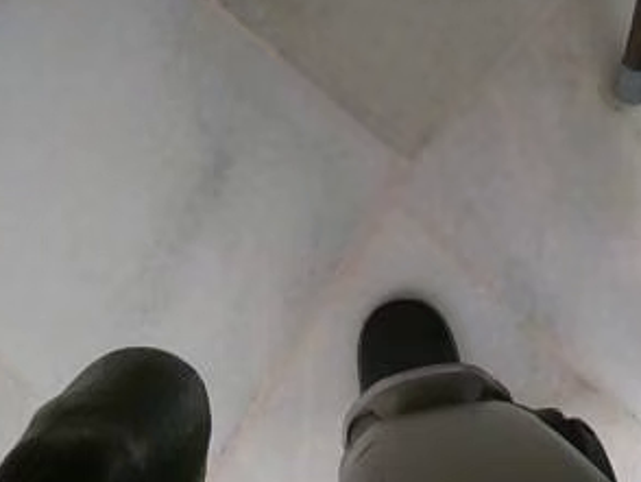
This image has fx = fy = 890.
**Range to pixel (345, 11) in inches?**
23.4 inches

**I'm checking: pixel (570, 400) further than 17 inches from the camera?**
yes

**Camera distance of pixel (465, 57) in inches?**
23.1 inches

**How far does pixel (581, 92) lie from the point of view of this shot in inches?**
22.7 inches

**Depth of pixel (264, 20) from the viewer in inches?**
23.6 inches

